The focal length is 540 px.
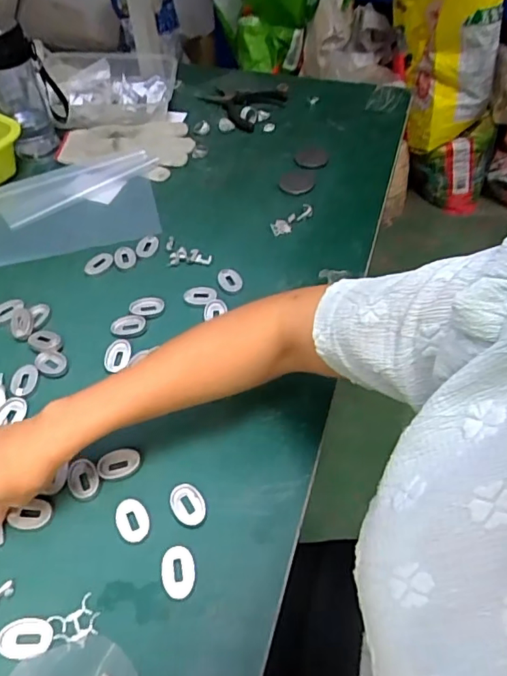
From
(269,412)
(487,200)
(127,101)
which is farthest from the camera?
(487,200)

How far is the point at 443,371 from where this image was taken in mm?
309

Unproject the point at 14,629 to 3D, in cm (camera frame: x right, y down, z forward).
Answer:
(-18.0, 21.9, 41.6)

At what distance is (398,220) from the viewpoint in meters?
1.785

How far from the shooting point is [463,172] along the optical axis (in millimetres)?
1813

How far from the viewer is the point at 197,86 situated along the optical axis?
0.934 meters

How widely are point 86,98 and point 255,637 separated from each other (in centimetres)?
83.5

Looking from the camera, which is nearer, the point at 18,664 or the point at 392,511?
the point at 392,511

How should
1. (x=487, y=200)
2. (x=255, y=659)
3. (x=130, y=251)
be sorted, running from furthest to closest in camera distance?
(x=487, y=200) → (x=130, y=251) → (x=255, y=659)

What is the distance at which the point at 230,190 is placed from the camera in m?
0.753

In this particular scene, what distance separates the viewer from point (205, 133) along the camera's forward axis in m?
0.836

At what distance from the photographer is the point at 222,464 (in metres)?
0.497

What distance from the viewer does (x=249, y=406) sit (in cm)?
52.5

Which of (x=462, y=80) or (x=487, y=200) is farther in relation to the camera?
(x=487, y=200)

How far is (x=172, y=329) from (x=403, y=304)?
320 mm

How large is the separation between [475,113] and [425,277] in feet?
5.322

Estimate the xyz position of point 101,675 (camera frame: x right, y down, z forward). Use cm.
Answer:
(-11.0, 24.5, 40.0)

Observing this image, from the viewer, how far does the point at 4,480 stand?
1.340 feet

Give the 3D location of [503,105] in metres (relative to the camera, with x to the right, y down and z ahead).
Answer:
(0.827, -0.767, 1.726)

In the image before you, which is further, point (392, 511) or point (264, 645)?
point (264, 645)

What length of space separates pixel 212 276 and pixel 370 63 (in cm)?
150.0

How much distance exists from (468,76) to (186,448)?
1.552m

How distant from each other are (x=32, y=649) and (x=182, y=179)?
58.6cm
